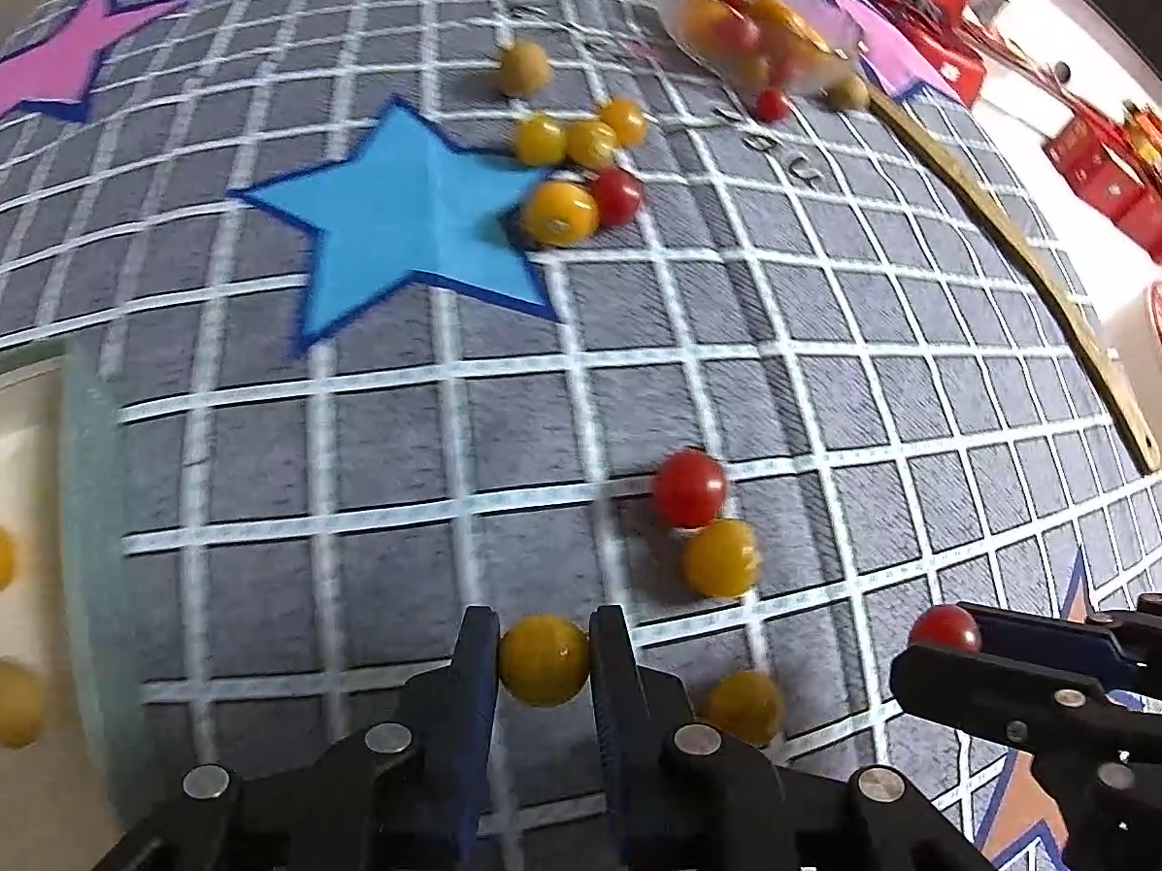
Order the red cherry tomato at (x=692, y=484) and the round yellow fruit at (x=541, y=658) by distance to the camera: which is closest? Of the red cherry tomato at (x=692, y=484) and the round yellow fruit at (x=541, y=658), the one in front from the camera's view is the round yellow fruit.
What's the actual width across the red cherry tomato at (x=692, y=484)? The red cherry tomato at (x=692, y=484) has a width of 2.1 centimeters.
